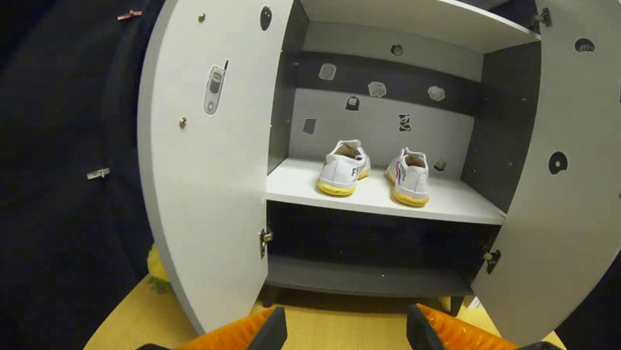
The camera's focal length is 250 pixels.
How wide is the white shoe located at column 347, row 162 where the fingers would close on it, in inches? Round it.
About 3 in
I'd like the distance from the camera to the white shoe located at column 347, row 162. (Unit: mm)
About 413 mm
